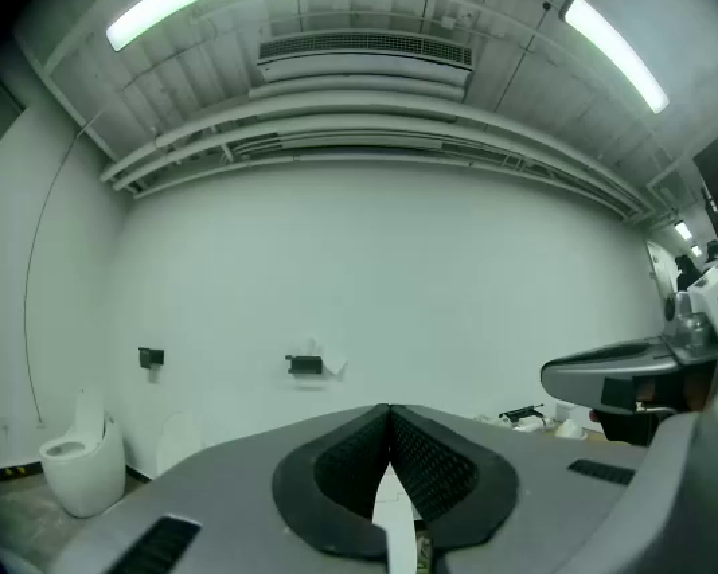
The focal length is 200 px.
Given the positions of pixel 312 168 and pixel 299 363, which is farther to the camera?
pixel 312 168

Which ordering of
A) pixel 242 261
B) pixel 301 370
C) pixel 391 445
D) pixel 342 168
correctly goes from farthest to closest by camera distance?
pixel 342 168 > pixel 242 261 > pixel 301 370 > pixel 391 445

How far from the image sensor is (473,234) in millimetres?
1265

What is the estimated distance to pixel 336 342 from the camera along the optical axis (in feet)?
3.470

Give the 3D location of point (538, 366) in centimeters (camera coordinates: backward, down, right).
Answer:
(-95.8, 50.3, 115.4)

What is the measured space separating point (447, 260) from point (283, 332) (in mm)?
1060

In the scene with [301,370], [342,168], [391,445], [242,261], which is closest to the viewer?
[391,445]

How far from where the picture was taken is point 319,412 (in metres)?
0.943

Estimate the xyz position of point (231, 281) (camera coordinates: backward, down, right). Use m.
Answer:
(-1.187, -0.043, -0.786)

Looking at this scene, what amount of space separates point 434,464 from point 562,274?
76.45 inches

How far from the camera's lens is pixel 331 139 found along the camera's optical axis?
4.525 ft

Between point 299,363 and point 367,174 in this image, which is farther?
point 367,174

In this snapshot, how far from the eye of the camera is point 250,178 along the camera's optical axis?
4.804 feet

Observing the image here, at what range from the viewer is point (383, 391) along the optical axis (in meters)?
0.967

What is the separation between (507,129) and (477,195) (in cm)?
62.0

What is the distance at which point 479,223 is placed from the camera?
1295mm

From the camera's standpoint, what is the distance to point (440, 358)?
1012mm

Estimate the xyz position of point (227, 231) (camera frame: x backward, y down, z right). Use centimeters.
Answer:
(-130.7, -38.8, -90.8)

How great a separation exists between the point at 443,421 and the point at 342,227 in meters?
1.289

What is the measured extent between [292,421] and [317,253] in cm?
95.1

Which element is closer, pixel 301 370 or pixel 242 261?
pixel 301 370

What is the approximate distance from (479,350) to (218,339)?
60.06 inches

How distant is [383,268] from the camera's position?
3.898 ft
